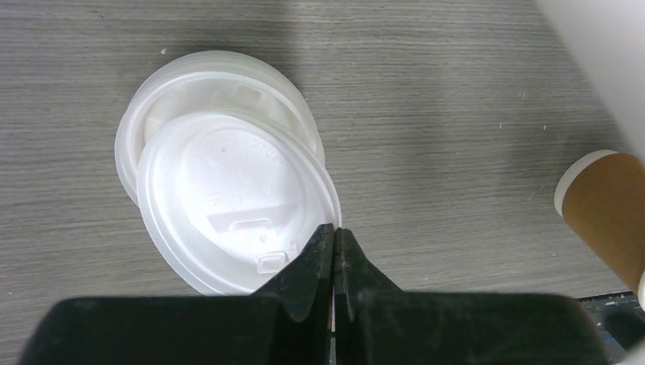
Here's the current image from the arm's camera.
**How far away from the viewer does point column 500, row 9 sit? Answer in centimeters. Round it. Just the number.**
21

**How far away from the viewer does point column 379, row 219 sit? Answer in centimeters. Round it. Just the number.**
26

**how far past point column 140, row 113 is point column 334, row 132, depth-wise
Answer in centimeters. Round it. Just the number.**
8

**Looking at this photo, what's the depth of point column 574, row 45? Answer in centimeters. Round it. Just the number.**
22

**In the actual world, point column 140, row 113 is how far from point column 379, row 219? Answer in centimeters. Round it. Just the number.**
17

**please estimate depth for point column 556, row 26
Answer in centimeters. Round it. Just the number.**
22

